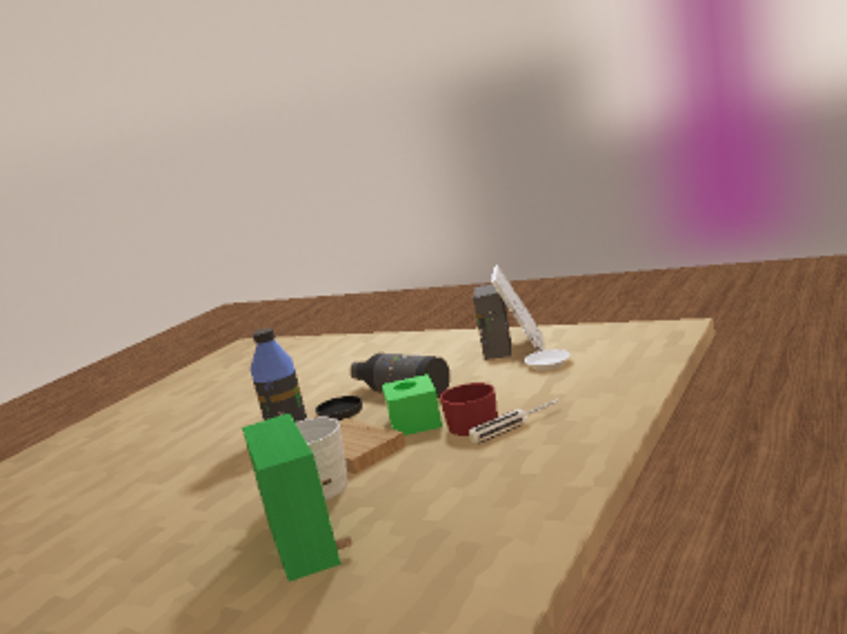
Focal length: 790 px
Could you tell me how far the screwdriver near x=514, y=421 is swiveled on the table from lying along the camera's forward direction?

61°

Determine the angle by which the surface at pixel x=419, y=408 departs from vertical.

1°

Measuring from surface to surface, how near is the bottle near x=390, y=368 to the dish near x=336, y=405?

27 mm

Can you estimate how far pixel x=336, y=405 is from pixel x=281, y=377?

152 mm

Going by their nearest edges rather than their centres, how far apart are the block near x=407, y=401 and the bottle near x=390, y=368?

22 mm

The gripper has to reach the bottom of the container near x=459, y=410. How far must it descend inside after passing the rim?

41 mm

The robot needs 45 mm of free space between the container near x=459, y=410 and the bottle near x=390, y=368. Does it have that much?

yes

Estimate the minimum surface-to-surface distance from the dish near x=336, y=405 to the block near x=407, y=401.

64 mm

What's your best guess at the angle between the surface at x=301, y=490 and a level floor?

90°

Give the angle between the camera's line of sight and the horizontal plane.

14°

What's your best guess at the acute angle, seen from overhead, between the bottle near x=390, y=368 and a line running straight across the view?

39°

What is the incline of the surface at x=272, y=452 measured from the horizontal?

1°

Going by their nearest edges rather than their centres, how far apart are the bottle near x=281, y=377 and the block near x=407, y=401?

116 mm

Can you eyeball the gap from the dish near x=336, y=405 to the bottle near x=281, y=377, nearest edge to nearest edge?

25 mm

